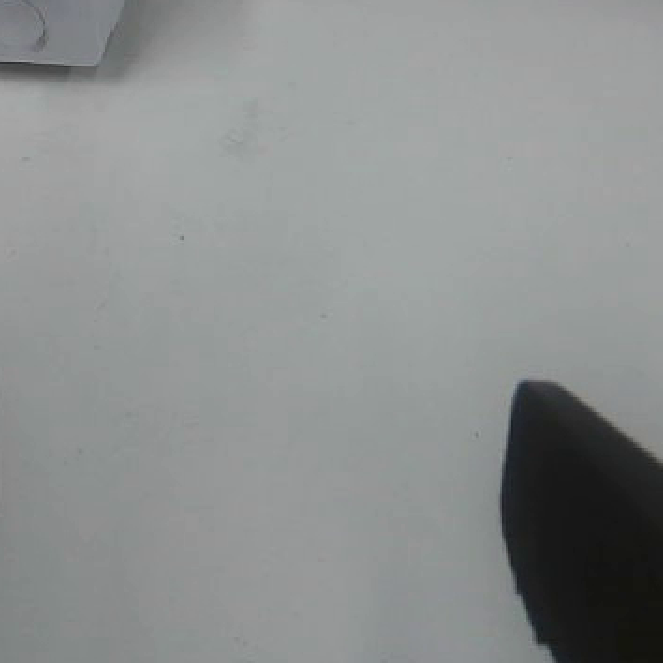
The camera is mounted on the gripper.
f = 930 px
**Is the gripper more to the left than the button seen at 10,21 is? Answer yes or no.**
no

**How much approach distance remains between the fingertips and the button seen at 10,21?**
412 mm

